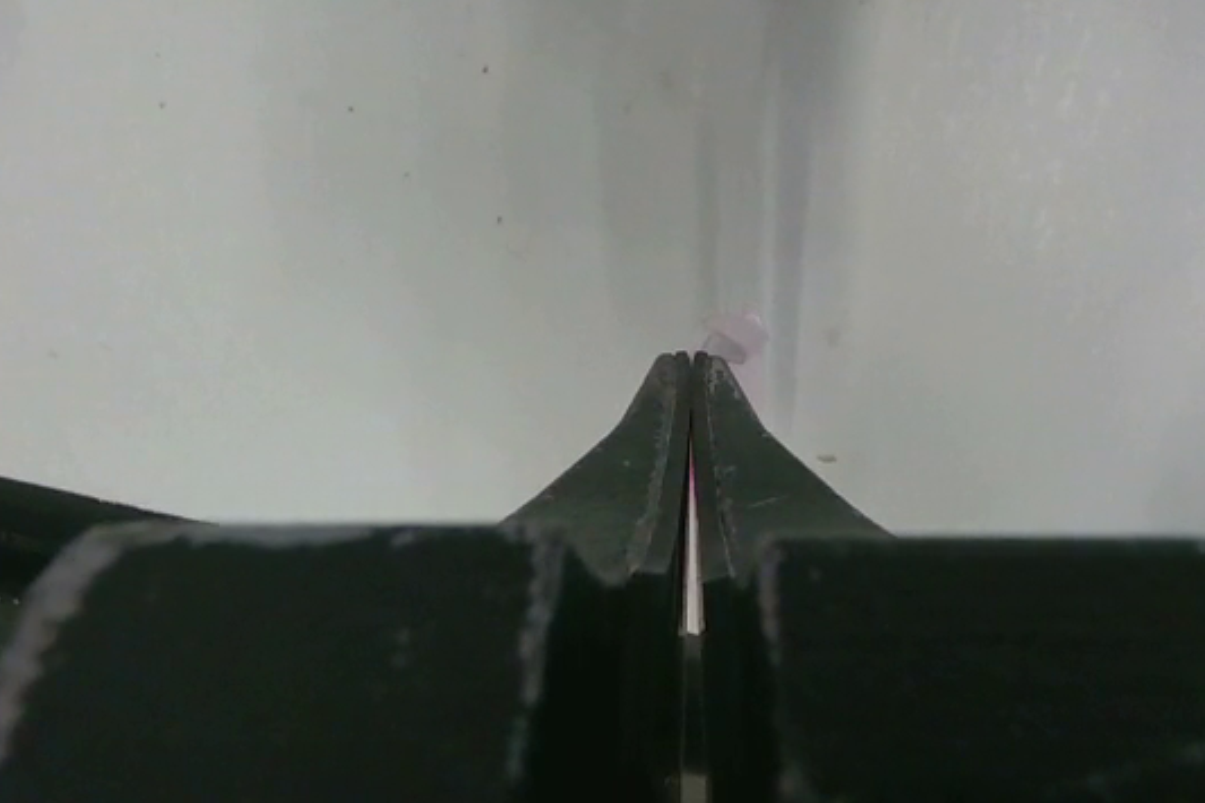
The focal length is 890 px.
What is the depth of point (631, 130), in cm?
18.8
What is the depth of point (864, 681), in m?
0.031
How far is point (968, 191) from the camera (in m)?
0.178
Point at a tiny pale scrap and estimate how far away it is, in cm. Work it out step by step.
Location: (735, 333)
Edges: (706, 339), (767, 339)
Apparent size = 767 - 706 = 61 px
Actual size ≈ 1.4 cm
Distance from the camera = focal length · actual size / apparent size = 890 · 1.4 / 61 = 20.4 cm
